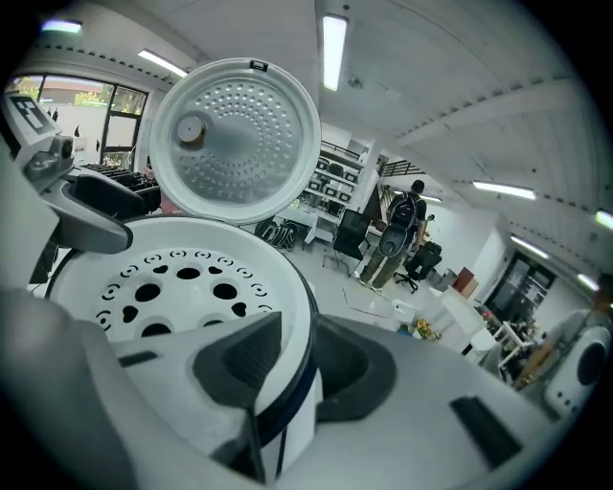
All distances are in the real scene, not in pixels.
(1) What's the spatial distance between point [189, 168] and point [308, 240]? Tell me briefly.
Solution: The straight-line distance between point [189, 168] and point [308, 240] is 230 centimeters.
(2) What's farther from the viewpoint: point [189, 168] or point [359, 186]? Answer in a sentence.
Solution: Of the two, point [189, 168] and point [359, 186], the farther is point [359, 186].
(3) What distance separates point [410, 286] from point [291, 150]? Tell me briefly.
Solution: distance from point [410, 286] to point [291, 150] is roughly 373 centimeters
